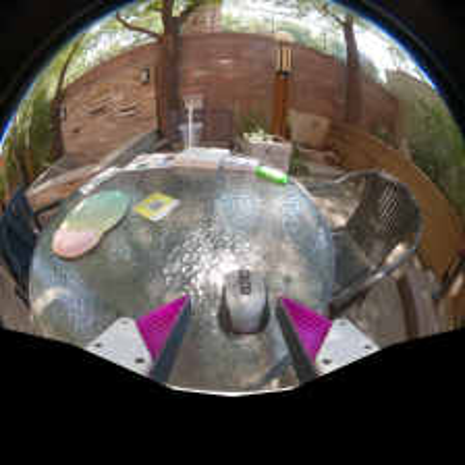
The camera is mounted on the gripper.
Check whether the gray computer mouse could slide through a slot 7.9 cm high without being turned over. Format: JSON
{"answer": true}

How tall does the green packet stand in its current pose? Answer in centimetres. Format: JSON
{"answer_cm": 1.8}

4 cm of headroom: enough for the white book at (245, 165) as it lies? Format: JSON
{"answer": true}

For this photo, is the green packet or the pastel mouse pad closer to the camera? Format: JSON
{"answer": "pastel mouse pad"}

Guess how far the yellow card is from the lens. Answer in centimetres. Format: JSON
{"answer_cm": 38.0}

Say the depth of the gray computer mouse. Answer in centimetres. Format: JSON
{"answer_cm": 19.0}

